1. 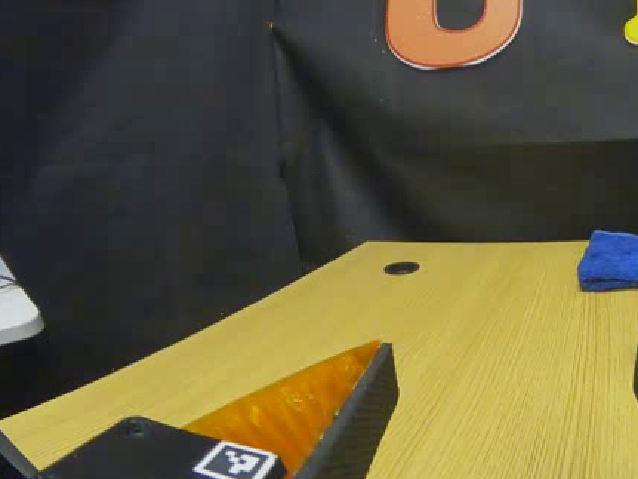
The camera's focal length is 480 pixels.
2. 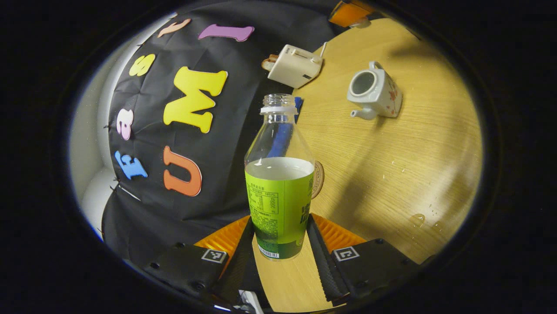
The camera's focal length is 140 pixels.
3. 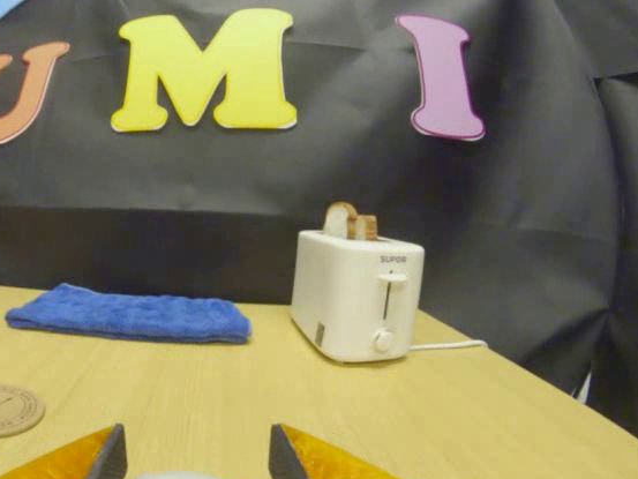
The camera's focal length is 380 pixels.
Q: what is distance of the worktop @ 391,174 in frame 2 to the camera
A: approximately 5.1 inches
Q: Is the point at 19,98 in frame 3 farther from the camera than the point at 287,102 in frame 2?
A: yep
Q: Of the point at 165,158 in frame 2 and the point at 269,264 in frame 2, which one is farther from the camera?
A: the point at 165,158 in frame 2
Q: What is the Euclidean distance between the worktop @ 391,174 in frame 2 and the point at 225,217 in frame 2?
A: approximately 34.1 inches
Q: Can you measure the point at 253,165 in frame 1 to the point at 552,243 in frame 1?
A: approximately 22.4 inches
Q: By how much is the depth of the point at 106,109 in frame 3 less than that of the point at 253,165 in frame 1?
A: 12.5 inches
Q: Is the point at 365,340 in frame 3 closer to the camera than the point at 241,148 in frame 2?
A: yep
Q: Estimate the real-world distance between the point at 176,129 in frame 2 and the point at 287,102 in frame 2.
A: approximately 26.4 inches
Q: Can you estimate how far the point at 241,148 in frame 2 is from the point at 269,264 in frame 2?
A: approximately 21.4 inches
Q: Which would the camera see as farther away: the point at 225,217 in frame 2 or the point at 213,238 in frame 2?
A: the point at 225,217 in frame 2
